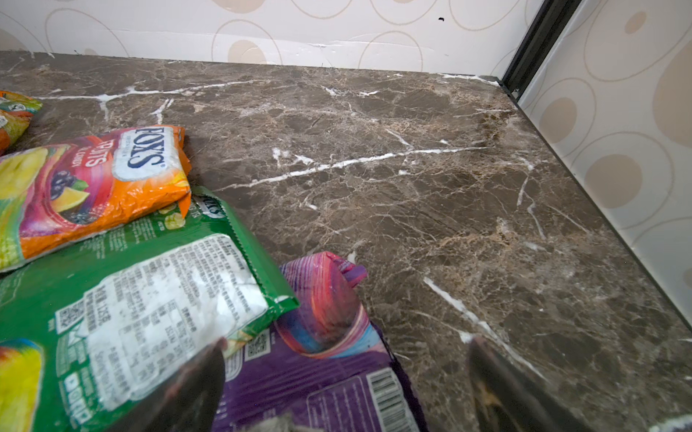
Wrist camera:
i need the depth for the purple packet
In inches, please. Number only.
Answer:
4.3
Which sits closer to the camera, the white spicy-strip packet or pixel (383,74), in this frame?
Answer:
not in this picture
